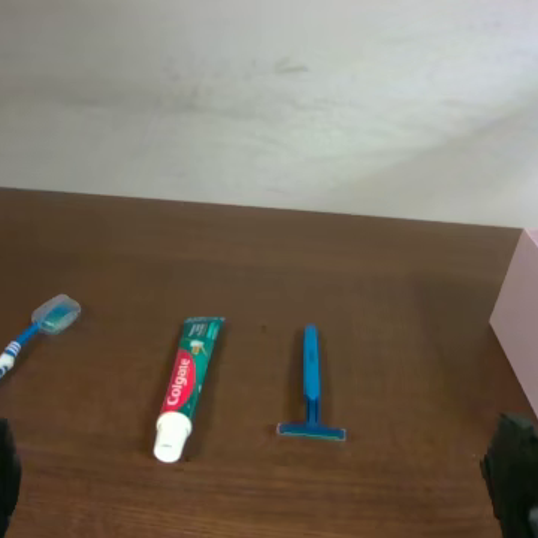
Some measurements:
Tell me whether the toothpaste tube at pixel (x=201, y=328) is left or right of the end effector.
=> Looks like left.
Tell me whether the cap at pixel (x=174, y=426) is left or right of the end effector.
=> Looks like left.
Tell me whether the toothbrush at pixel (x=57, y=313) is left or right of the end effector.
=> Looks like left.
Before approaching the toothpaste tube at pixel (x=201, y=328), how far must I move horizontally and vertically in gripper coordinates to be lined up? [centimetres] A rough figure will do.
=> You'd move 4 centimetres to the left and 14 centimetres down.
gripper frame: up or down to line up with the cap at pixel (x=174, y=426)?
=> In the gripper frame, pointing straight at the cap at pixel (x=174, y=426) requires the gripper to move down.
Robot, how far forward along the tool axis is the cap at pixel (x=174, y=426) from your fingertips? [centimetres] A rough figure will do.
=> Roughly 15 centimetres ahead of the tips.
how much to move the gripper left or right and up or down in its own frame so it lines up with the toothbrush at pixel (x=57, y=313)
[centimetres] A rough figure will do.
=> Aligning the claw with the toothbrush at pixel (x=57, y=313) in the tool frame takes 16 centimetres to the left and 13 centimetres down.
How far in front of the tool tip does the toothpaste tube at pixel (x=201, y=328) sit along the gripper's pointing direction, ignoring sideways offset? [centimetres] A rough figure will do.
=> Estimated 25 centimetres.
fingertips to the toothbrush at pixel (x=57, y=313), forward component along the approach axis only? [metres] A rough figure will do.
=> Roughly 0.26 metres.
